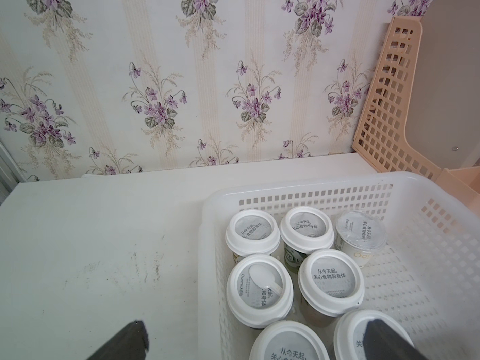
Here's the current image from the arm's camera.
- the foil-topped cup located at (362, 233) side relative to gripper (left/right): Right.
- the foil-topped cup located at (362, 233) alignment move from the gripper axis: Right by 15 centimeters; down by 10 centimeters.
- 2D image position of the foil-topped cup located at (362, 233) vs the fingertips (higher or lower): Higher.
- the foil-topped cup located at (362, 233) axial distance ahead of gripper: 21 centimeters.
